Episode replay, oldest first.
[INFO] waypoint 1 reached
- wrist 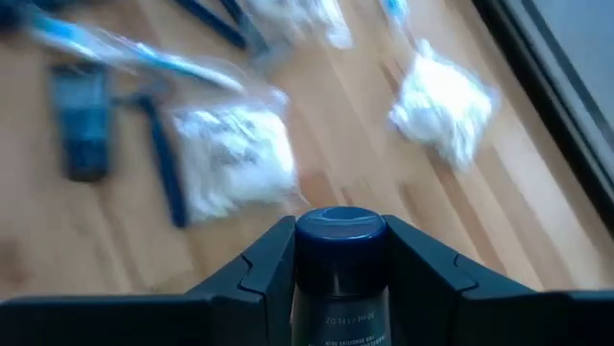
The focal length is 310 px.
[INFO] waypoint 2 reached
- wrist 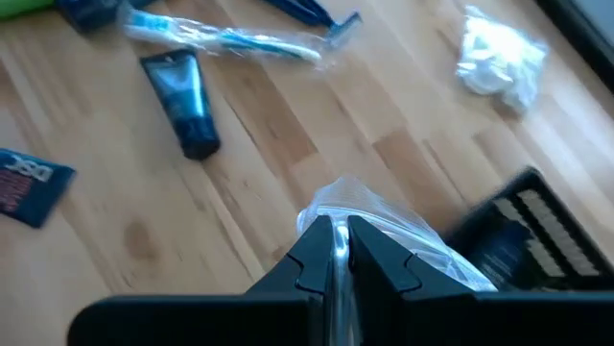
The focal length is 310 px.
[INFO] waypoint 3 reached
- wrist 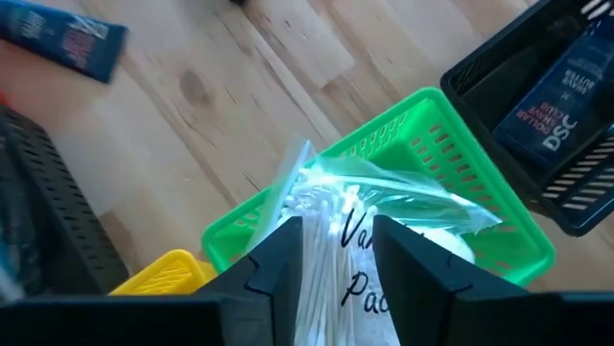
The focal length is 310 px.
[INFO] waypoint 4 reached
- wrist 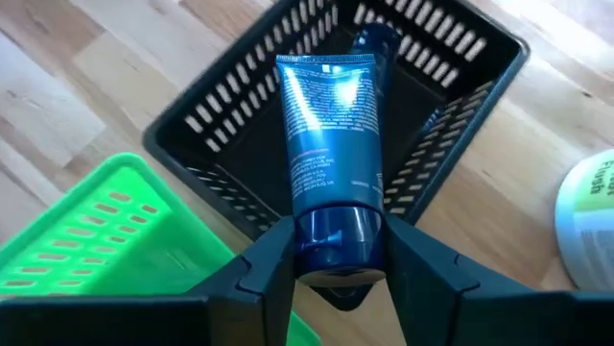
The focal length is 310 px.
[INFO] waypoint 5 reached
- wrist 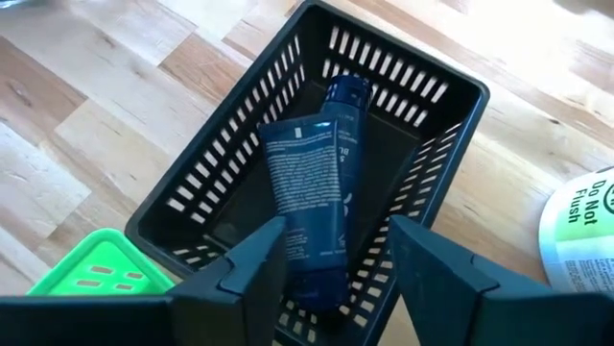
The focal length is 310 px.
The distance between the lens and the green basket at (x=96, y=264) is 5 inches.
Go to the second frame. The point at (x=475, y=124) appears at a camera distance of 12 inches.
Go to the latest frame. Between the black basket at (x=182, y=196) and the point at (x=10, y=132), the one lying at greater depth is the point at (x=10, y=132).
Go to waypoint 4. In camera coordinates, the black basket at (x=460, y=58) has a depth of 7 inches.
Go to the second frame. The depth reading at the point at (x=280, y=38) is 11 inches.
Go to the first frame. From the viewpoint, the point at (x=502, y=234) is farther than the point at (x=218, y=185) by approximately 2 inches.
